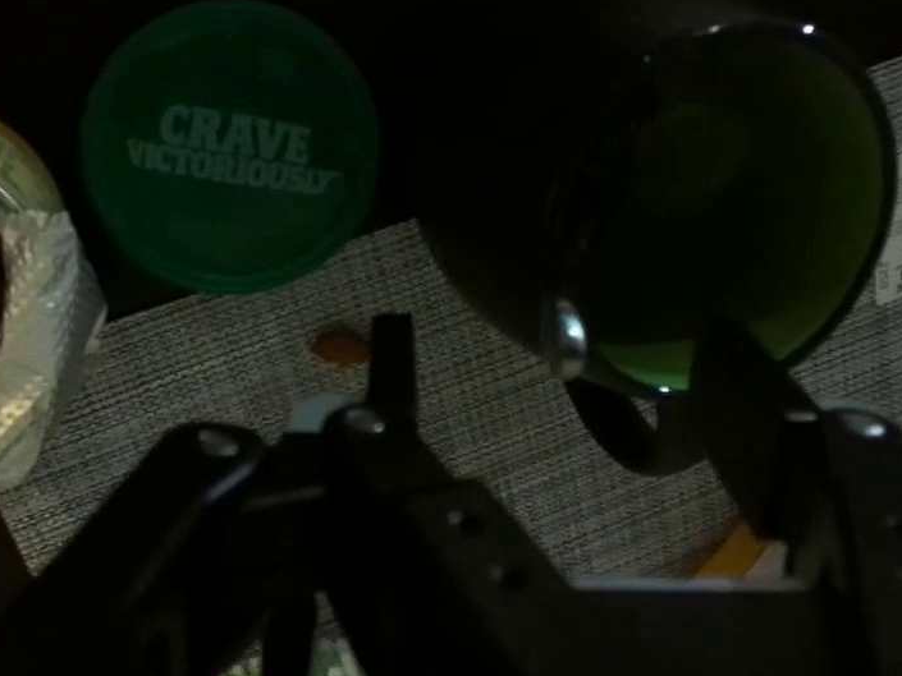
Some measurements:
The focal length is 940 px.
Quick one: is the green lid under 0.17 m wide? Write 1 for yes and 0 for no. 1
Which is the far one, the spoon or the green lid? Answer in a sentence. It would be the green lid.
